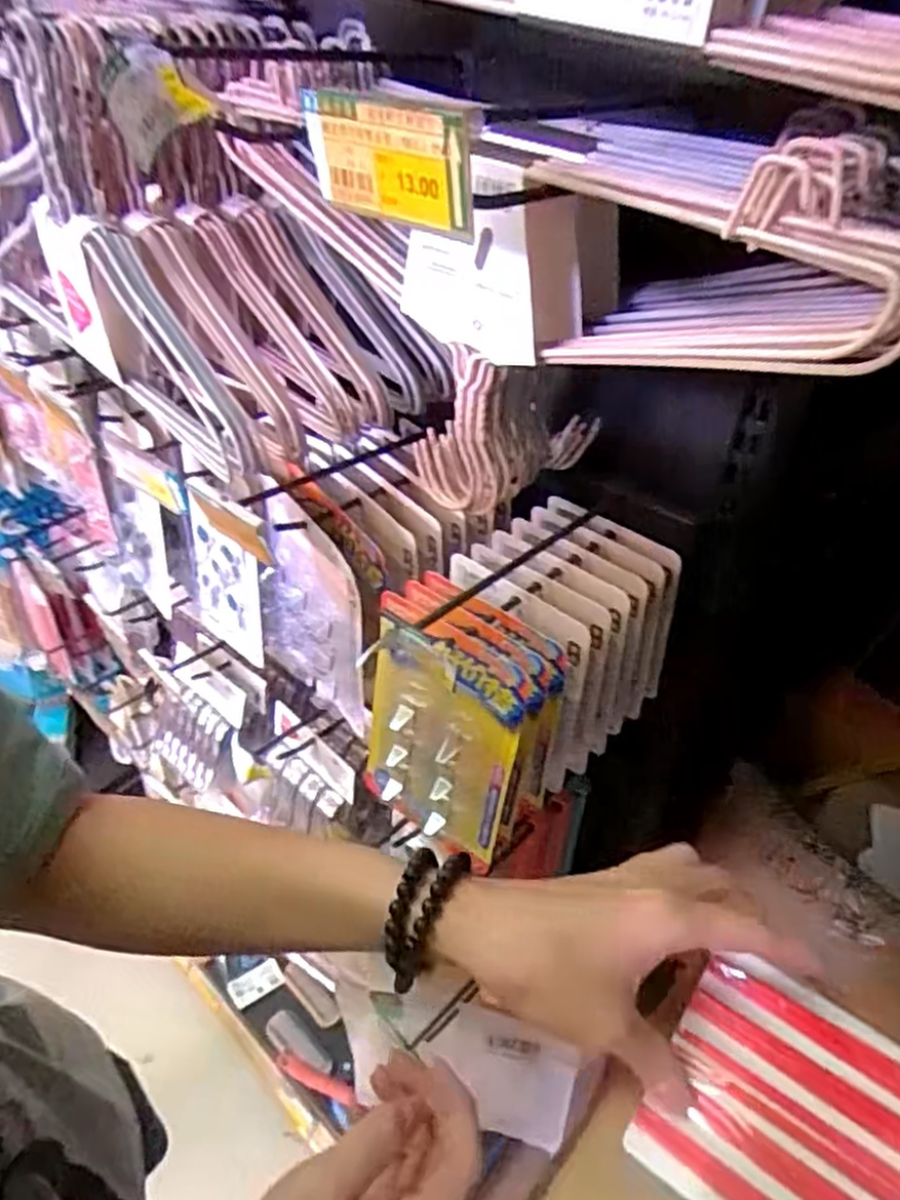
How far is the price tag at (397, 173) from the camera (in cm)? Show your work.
Edge pixels: (307, 136), (472, 136)
Physical size ~ 6.2 cm
Size in the image = 472 - 307 = 165 px
Focal length ~ 760 px
Distance from the camera = focal length * physical size / size in the image = 760 * 6.2 / 165 = 28.6 cm
